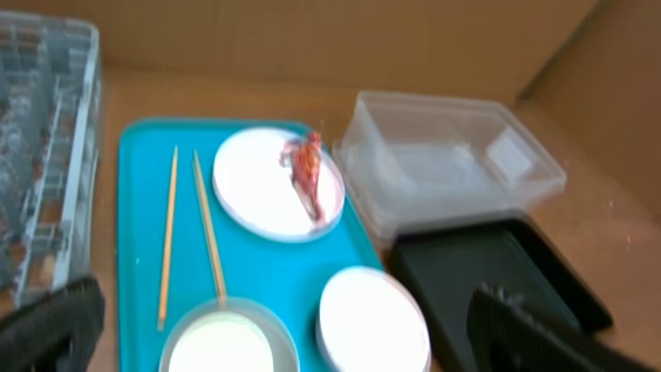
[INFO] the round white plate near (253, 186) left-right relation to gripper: left
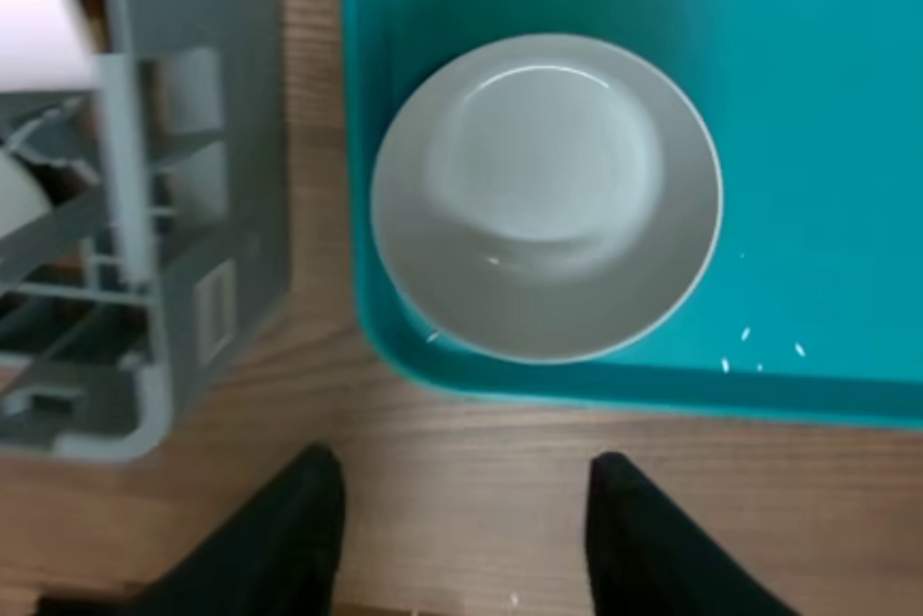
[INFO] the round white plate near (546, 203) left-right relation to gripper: right
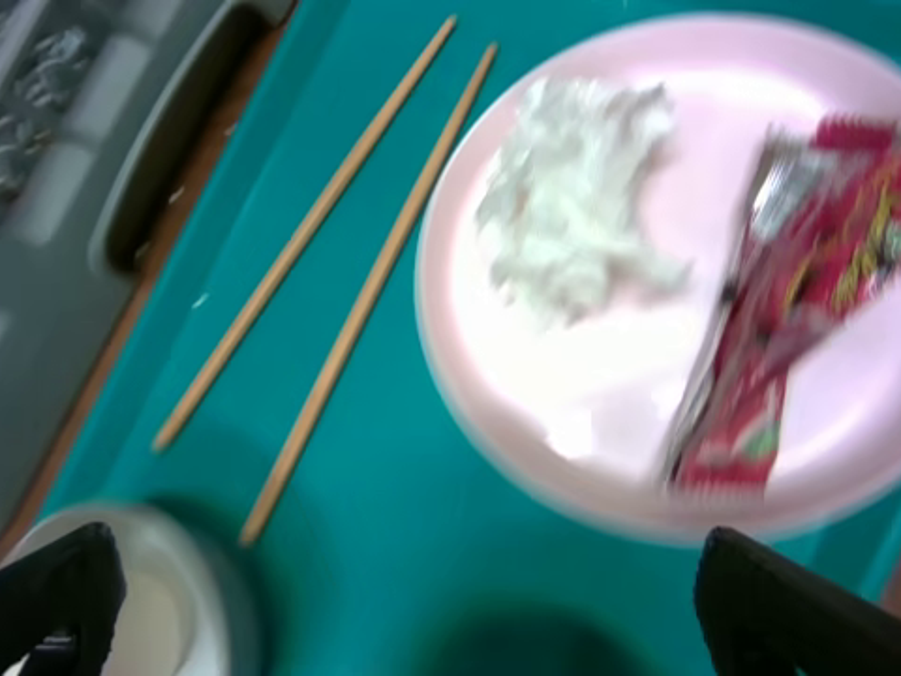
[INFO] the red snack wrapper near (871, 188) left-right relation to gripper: right
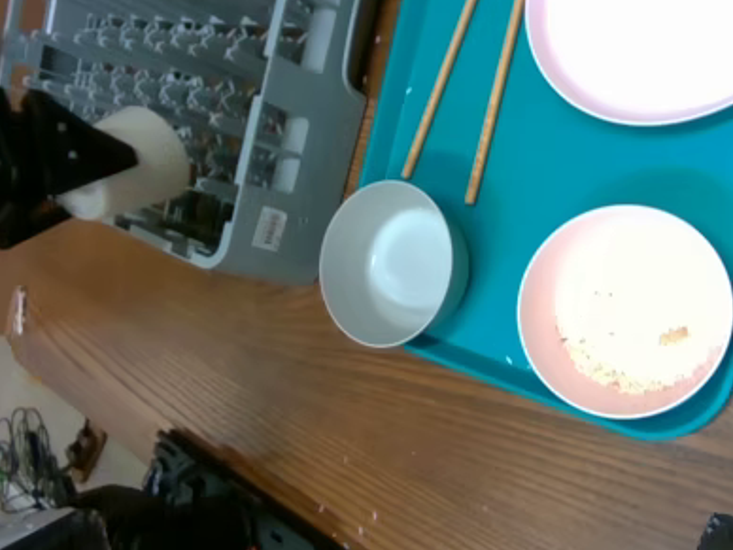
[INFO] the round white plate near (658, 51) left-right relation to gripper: right
